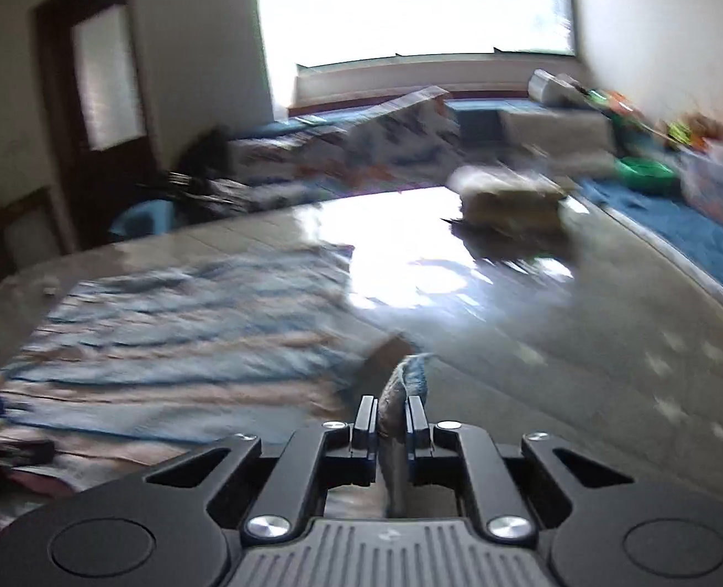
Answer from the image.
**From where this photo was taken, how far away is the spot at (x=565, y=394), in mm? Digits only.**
236

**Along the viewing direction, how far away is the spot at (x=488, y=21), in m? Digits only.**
2.317

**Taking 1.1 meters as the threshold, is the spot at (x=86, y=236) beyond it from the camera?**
yes

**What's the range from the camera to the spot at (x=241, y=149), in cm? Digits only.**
191.4

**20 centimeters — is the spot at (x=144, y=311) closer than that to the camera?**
no

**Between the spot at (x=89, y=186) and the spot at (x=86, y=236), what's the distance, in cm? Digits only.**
34.3

